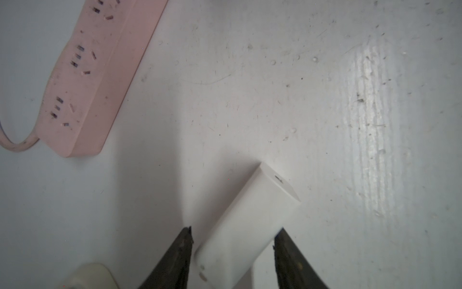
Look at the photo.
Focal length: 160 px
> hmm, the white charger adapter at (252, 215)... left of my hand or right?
Easy: right.
